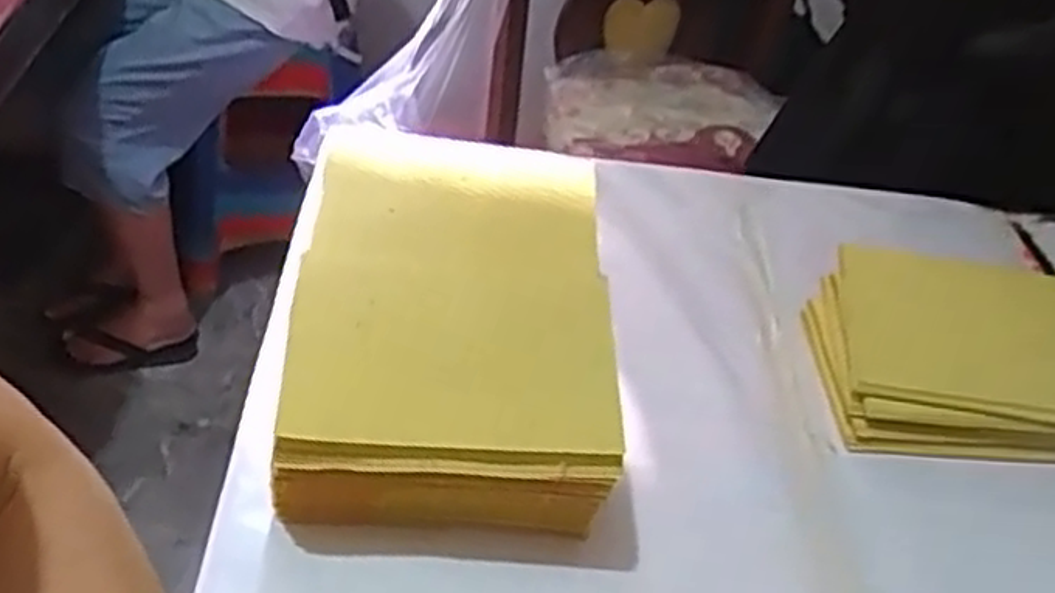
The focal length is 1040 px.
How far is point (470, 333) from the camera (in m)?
0.521
